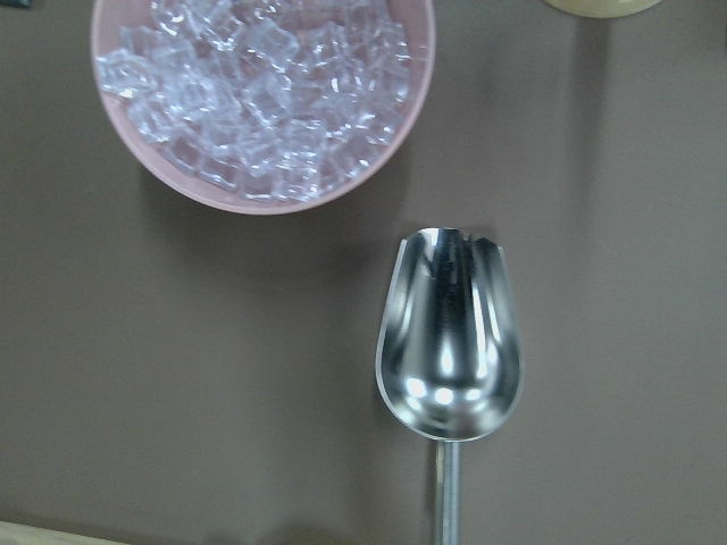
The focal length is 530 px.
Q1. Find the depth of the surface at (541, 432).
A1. The surface at (541, 432) has a depth from the camera of 39.2 centimetres.

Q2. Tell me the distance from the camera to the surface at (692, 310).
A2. The camera sees the surface at (692, 310) at a depth of 38.4 centimetres.

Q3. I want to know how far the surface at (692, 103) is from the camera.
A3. The surface at (692, 103) sits 37.9 centimetres from the camera.

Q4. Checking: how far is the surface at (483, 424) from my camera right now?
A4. The surface at (483, 424) is at a depth of 34.9 centimetres.

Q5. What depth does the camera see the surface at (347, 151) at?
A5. From the viewpoint of this photo, the surface at (347, 151) is 32.4 centimetres away.

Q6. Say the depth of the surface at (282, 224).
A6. The surface at (282, 224) lies at roughly 39.7 centimetres from the camera.

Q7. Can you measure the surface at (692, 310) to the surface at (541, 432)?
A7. Taking depth into account, the surface at (692, 310) and the surface at (541, 432) are 14.2 centimetres apart.

